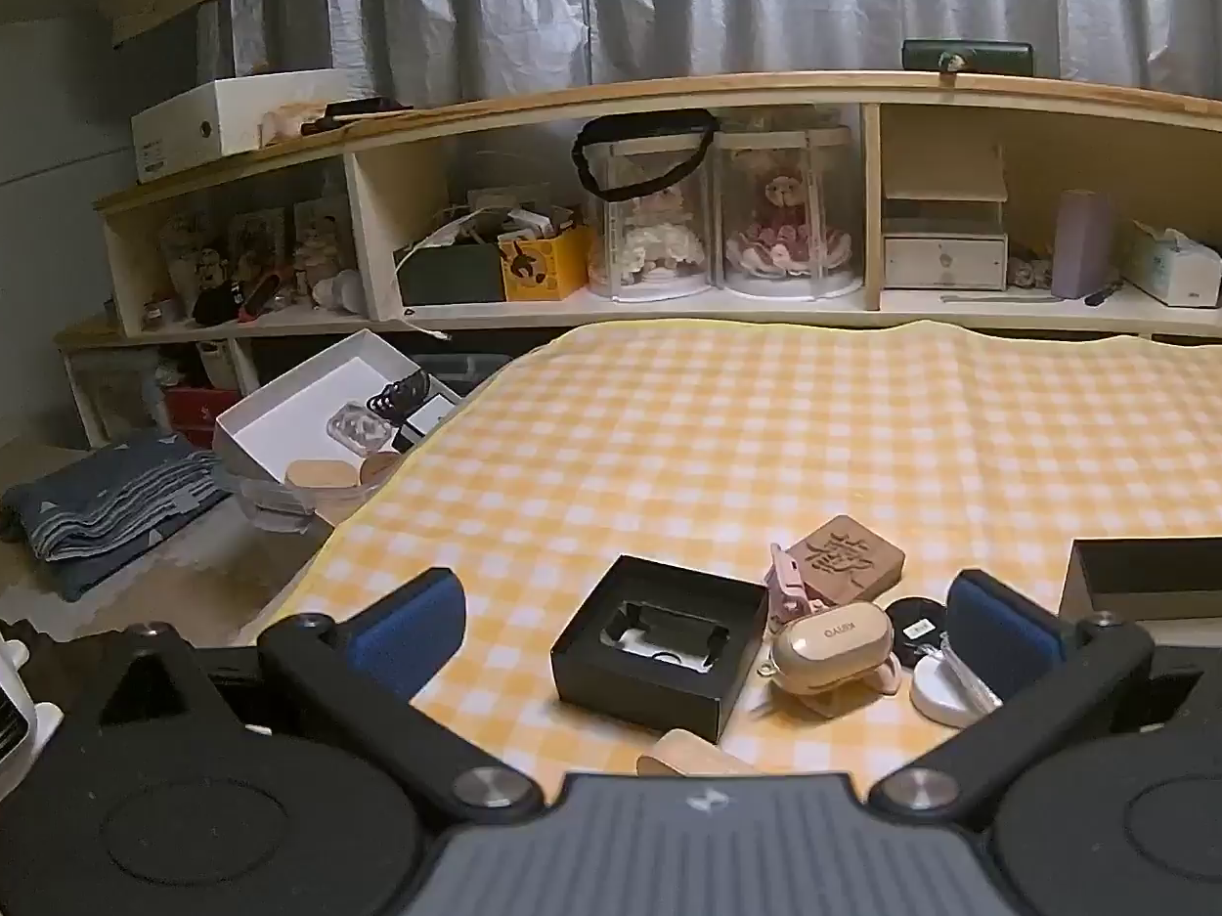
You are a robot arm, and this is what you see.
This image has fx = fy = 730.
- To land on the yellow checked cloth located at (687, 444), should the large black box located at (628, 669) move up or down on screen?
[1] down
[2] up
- 2
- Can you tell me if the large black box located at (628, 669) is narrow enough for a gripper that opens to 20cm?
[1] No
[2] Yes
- 2
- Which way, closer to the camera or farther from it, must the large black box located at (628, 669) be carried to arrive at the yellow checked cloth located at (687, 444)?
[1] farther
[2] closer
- 1
